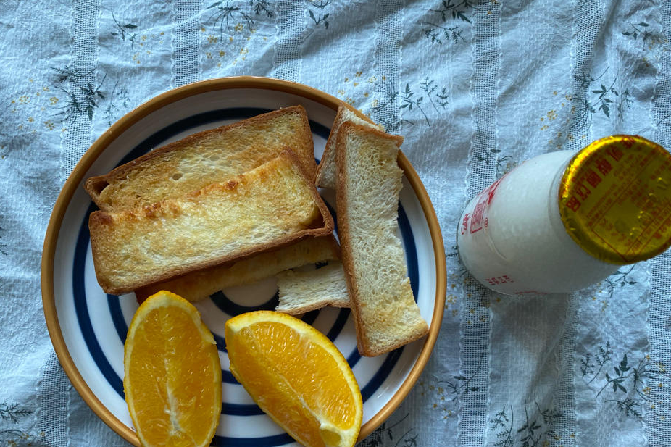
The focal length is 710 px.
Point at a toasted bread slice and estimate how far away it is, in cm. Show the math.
Location: (206, 227)
Opposite edges: (94, 261), (317, 193)
Apparent size = sqrt((317 - 94)^2 + (261 - 193)^2) = 233 px
Physical size ≈ 10.7 cm
Distance from the camera = focal length * physical size / apparent size = 710 * 10.7 / 233 = 32.6 cm
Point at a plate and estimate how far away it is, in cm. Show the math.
Location: (110, 315)
Opposite edges: (57, 205), (420, 371)
Apparent size = sqrt((420 - 57)^2 + (371 - 205)^2) = 399 px
Physical size ≈ 18.9 cm
Distance from the camera = focal length * physical size / apparent size = 710 * 18.9 / 399 = 33.6 cm
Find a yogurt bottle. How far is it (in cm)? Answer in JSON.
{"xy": [574, 216], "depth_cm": 26.1}
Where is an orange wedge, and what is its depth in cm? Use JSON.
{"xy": [171, 381], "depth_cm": 31.6}
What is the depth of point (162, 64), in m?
0.355
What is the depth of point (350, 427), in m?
0.318
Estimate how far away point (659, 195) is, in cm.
26.7
